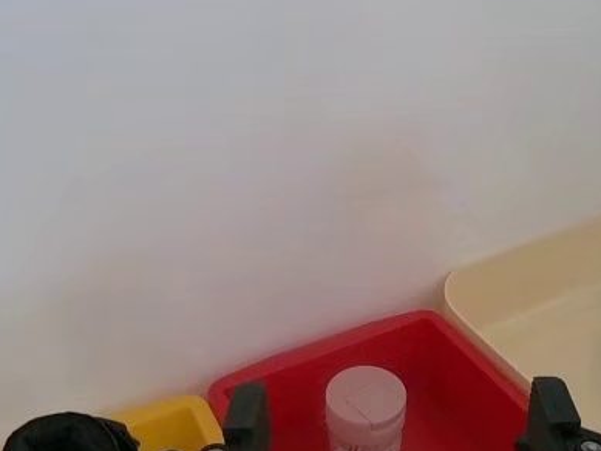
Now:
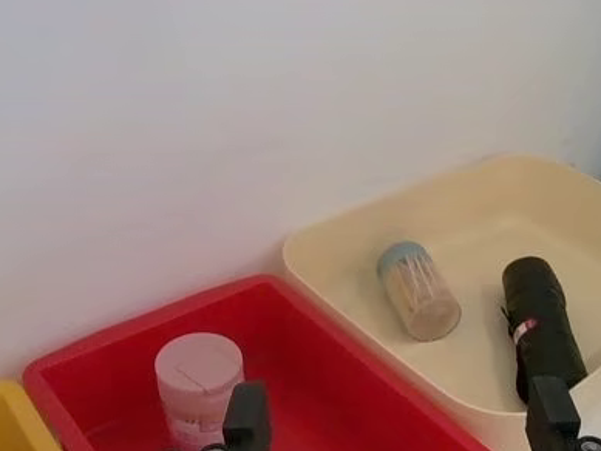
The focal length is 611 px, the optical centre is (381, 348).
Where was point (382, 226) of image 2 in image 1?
[540, 266]
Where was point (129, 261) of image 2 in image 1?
[306, 294]
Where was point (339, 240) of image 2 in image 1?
[497, 279]
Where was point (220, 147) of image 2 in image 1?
[398, 190]
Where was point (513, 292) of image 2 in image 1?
out of view
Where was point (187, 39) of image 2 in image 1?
[381, 93]
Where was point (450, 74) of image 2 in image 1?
out of view
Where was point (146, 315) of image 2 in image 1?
[315, 344]
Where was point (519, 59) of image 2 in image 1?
out of view
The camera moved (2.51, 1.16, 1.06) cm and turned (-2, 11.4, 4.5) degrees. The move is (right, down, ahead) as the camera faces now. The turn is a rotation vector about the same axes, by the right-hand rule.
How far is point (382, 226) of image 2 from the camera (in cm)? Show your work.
In image 1: (540, 266)
Lens distortion: small
With the camera's turn undone = (540, 266) rotated by (2, -11.4, -4.5) degrees = (408, 240)
Disparity in x = 408 - 382 = 26 px
Pixels from centre = 408 - 381 = 27 px
Depth = (focal length * move right - pixels from centre * move ahead) / disparity = (611 * 2.51 - 27 * 1.06) / 26 = (1533.61 - 28.62) / 26 = 1504.99 / 26 = 57.9 cm
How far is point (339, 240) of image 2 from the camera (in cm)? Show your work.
In image 1: (497, 279)
Lens distortion: small
With the camera's turn undone = (497, 279) rotated by (2, -11.4, -4.5) degrees = (368, 255)
Disparity in x = 368 - 339 = 29 px
Pixels from centre = 368 - 381 = -13 px
Depth = (focal length * move right - pixels from centre * move ahead) / disparity = (611 * 2.51 - (-13) * 1.06) / 29 = (1533.61 - (-13.78)) / 29 = 1547.39 / 29 = 53.4 cm
